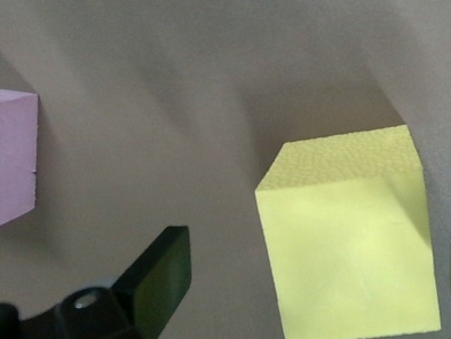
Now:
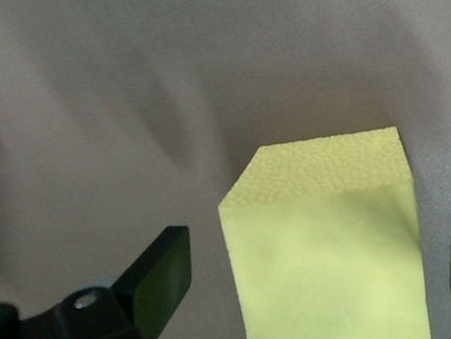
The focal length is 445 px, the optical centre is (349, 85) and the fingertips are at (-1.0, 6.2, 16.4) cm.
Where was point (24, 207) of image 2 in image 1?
[75, 199]
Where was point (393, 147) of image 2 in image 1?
[404, 141]
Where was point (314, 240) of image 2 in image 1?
[337, 221]
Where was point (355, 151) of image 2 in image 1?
[371, 145]
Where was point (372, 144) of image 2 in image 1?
[386, 139]
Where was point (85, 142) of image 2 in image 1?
[129, 140]
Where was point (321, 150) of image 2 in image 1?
[340, 145]
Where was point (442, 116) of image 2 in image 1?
[448, 115]
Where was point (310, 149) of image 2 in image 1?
[331, 144]
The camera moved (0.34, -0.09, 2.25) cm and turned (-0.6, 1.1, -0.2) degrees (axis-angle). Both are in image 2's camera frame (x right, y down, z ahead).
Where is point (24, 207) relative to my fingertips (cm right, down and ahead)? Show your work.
Match in image 1: (75, 199)
Lens distortion: small
Corrected for the turn = (75, 199) rotated by (0.6, -1.1, 0.2) degrees = (63, 194)
Disparity in x = 63 − 24 = 39 px
Pixels from centre = 63 − 349 = -286 px
Depth = (focal length × move right − pixels from centre × move ahead) / disparity = (445 × 0.34 − (-286) × 2.25) / 39 = (151.3 − (-643.5)) / 39 = 794.8 / 39 = 20.4 cm
Right of the camera ≈ -15.1 cm
Down from the camera ≈ 5.7 cm
Offset = (right, down, depth) − fingertips = (-15.1, 5.7, 20.4) − (-1.0, 6.2, 16.4) = (-14.1, -0.5, 4.0) cm
If I closed now, would that point be between the fingertips? no
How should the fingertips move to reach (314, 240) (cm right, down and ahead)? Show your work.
Match in image 1: (337, 221)
Lens distortion: small
Corrected for the turn = (337, 221) rotated by (0.6, -1.1, 0.2) degrees = (328, 216)
Disparity in y = 216 − 240 = -24 px
Pixels from centre = 216 − 85 = 131 px
Depth = (focal length × move down − pixels from centre × move ahead) / disparity = (445 × (-0.09) − 131 × 2.25) / (-24) = (-40.05 − 294.75) / (-24) = -334.8 / (-24) = 14.0 cm
Right of the camera = (x − centre x) × depth / focal length = (314 − 349) × 14.0 / 445 = -1.1 cm
Down from the camera = (y − centre y) × depth / focal length = (240 − 85) × 14.0 / 445 = 4.9 cm
Offset = (right, down, depth) − fingertips = (-1.1, 4.9, 14.0) − (-1.0, 6.2, 16.4) = (-0.1, -1.3, -2.4) cm
If I closed now, would that point be between the fingertips? maybe
